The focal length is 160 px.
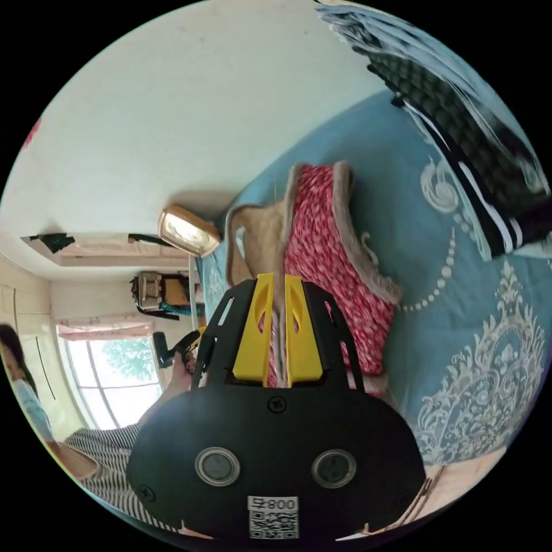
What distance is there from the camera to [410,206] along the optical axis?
8.28 inches

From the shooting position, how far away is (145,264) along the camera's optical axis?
5.197 feet

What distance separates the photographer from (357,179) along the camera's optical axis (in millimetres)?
277

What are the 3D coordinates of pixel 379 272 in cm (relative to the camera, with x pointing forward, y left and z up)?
(26.1, -18.5, 1.5)

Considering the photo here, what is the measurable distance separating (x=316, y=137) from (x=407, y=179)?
275mm

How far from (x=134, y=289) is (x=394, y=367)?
104.04 inches

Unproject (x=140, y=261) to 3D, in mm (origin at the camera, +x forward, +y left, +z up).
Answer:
(1542, 1691, 226)

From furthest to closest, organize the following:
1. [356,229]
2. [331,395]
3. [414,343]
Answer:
1. [356,229]
2. [414,343]
3. [331,395]

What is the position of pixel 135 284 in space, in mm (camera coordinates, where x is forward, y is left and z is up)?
(1709, 1967, -63)

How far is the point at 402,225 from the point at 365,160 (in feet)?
0.529

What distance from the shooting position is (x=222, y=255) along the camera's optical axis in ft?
2.604

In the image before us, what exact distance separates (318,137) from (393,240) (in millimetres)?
339

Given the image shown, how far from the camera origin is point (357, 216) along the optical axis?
0.291 metres

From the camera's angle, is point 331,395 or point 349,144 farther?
point 349,144

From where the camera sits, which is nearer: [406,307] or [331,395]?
[331,395]

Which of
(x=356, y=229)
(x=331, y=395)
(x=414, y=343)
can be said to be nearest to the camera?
(x=331, y=395)

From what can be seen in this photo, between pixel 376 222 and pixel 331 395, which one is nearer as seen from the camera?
pixel 331 395

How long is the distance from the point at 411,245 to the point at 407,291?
0.261ft

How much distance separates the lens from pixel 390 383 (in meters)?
0.239

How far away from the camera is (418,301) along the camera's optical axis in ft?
0.704

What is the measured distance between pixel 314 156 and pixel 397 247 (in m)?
0.312

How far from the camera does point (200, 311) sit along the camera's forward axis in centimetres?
229.8

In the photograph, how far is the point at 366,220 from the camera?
278mm
